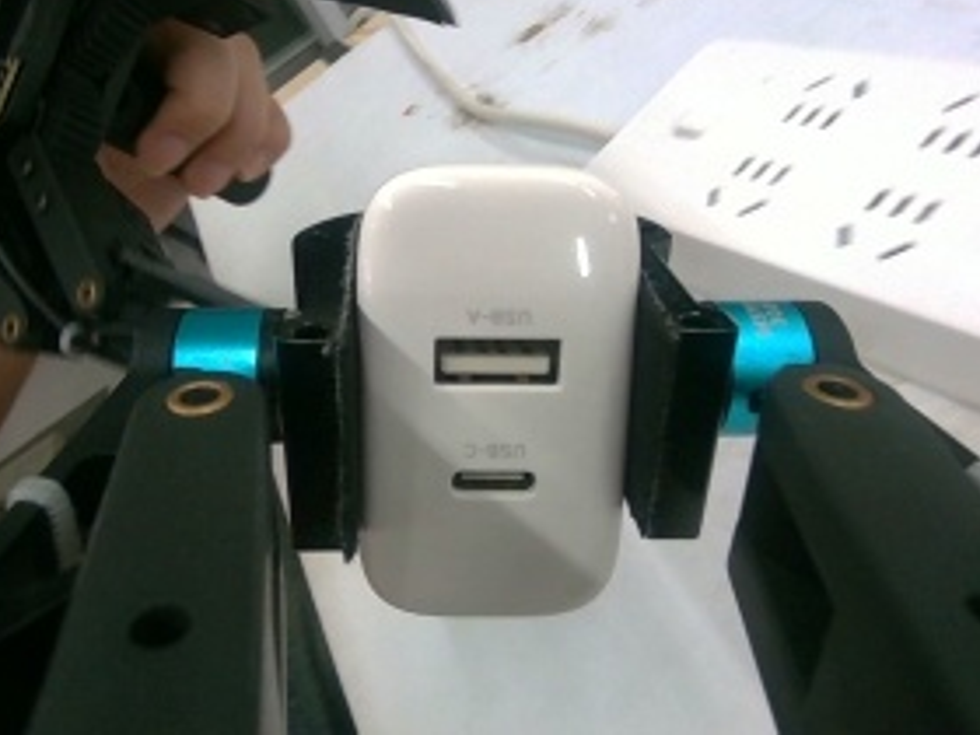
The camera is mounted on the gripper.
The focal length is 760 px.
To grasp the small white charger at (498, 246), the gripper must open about 3.4 centimetres.
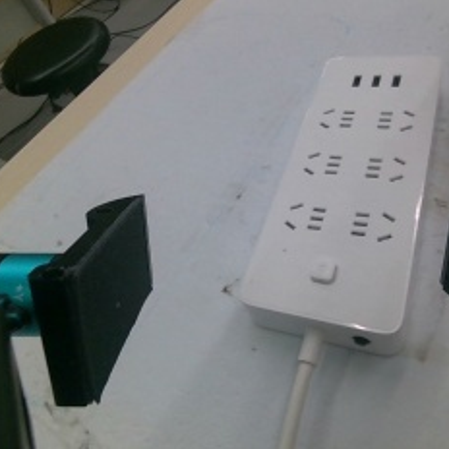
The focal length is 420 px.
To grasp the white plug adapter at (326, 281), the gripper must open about 8.3 centimetres.
